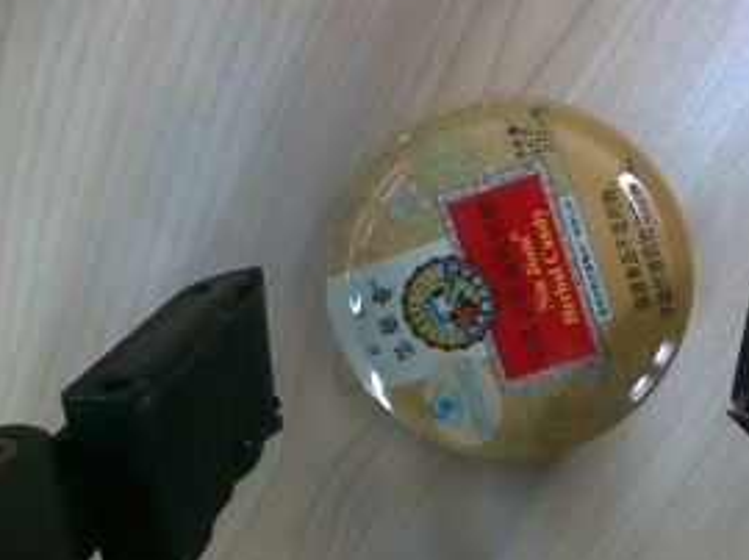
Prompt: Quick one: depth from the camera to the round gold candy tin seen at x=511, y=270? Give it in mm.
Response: Around 115 mm.

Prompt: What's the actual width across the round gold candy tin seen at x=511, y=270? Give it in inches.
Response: Around 2.7 in.

